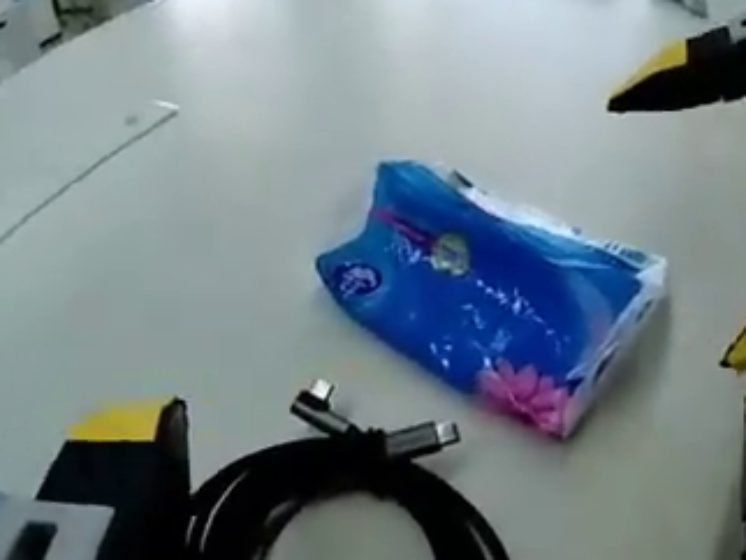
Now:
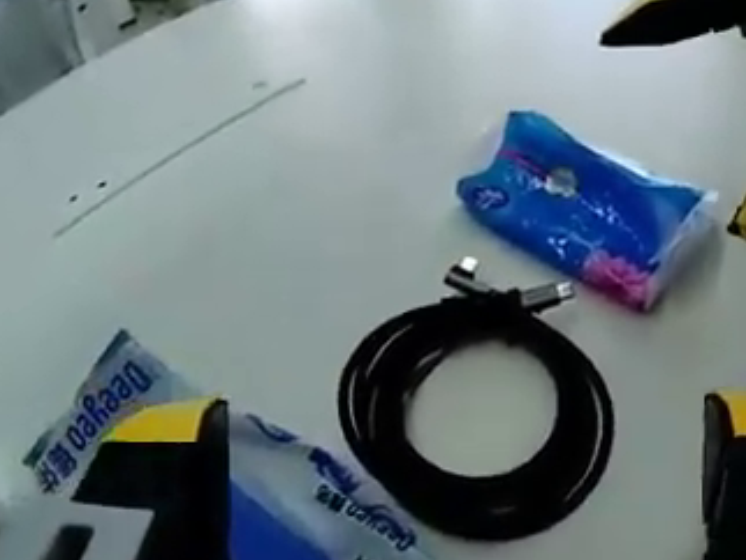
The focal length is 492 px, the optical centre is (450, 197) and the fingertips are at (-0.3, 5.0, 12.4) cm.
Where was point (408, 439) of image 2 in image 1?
out of view
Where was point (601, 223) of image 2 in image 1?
[503, 313]
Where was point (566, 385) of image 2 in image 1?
out of view
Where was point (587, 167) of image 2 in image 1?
[482, 236]
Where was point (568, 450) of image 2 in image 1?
out of view
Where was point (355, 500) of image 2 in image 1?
out of view
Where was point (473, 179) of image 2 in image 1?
[337, 253]
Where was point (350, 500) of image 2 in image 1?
out of view
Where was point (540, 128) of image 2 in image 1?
[420, 184]
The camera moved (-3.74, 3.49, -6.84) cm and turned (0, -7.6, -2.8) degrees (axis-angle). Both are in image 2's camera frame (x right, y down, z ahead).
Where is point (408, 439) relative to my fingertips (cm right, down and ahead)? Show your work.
In image 1: out of view, so can't triangulate
Depth ~ 18.1 cm
Right of the camera ~ -1.7 cm
Down from the camera ~ 9.8 cm
From the fingertips = (right, down, depth) - fingertips = (-1.7, 9.8, 18.1) - (-0.3, 5.0, 12.4) = (-1.4, 4.8, 5.7) cm
Between the fingers? no
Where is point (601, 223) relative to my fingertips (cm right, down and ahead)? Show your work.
In image 1: (503, 313)
Lens distortion: small
With the camera's turn undone = (503, 313) rotated by (0, 7.6, 2.8) degrees = (564, 320)
Shift in y = 320 - 223 = 97 px
Pixels from centre = 320 - 197 = 123 px
Depth = (focal length * move down - pixels from centre * move ahead) / shift = (492 * 3.49 - 123 * (-6.84)) / 97 = (1717.08 - (-841.32)) / 97 = 2558.4 / 97 = 26.4 cm
Right of the camera ~ 8.3 cm
Down from the camera ~ 1.4 cm
From the fingertips = (right, down, depth) - fingertips = (8.3, 1.4, 26.4) - (-0.3, 5.0, 12.4) = (8.6, -3.6, 14.0) cm
Between the fingers? no
